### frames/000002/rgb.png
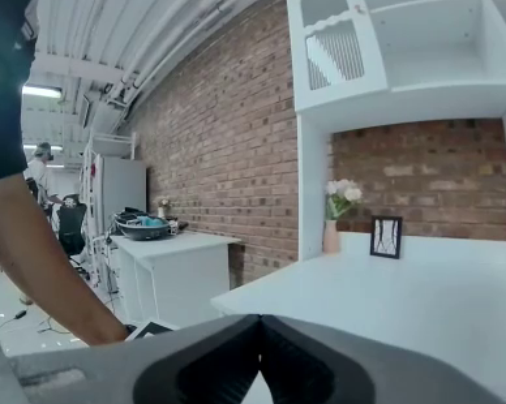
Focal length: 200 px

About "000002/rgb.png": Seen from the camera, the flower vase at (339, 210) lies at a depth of 0.747 m.
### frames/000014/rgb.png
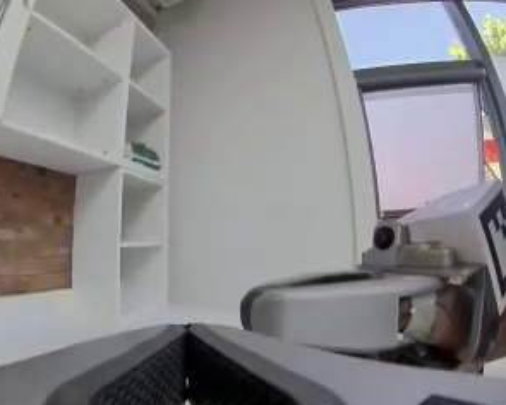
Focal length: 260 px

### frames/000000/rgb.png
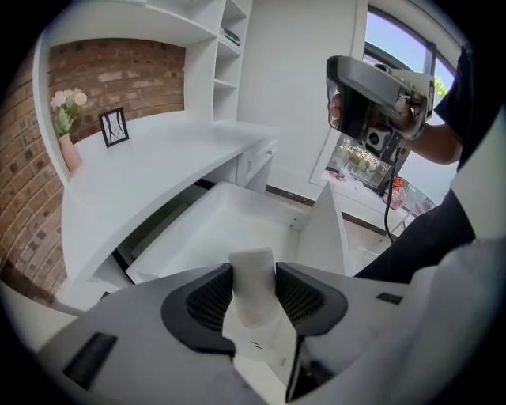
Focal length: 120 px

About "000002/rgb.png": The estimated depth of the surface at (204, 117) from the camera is 1.625 m.
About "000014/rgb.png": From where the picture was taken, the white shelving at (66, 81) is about 0.739 m away.
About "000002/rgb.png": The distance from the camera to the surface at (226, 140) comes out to 1.429 m.
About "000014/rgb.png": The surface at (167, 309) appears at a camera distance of 0.937 m.
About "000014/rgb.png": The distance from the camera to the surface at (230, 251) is 1.259 m.
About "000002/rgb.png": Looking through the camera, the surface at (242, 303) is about 0.400 m away.
